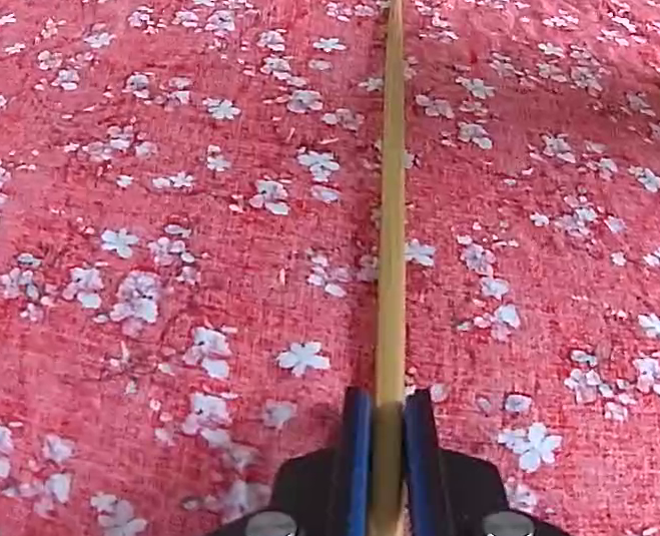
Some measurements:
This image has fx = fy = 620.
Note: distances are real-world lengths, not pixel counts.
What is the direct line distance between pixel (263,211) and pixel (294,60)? 7.4 cm
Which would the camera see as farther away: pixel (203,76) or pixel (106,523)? Pixel (203,76)
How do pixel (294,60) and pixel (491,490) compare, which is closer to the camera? Pixel (491,490)
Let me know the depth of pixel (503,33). 23.3 cm
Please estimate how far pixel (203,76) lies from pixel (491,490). 16.6 cm
